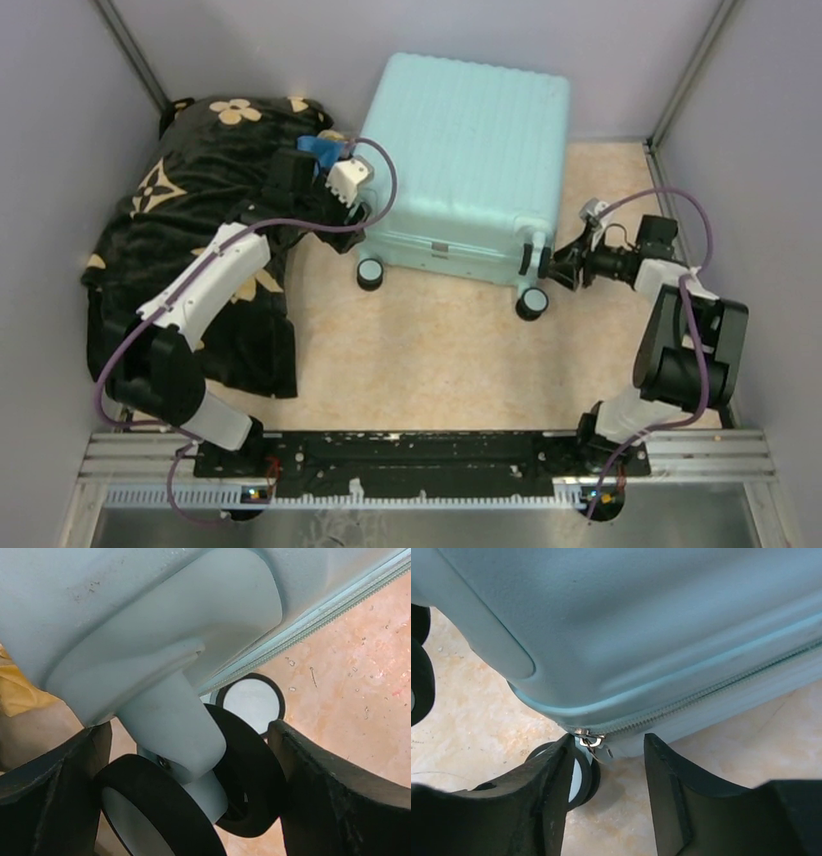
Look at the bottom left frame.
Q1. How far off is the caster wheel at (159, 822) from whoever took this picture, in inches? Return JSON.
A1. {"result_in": 3.8}

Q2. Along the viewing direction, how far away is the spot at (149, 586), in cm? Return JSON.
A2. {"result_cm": 7.9}

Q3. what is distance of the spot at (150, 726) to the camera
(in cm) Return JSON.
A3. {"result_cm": 10.1}

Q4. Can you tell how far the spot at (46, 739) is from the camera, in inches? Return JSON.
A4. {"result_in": 12.9}

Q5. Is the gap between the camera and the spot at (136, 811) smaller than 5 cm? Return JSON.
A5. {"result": false}

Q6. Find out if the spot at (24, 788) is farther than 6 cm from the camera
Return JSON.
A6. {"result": true}

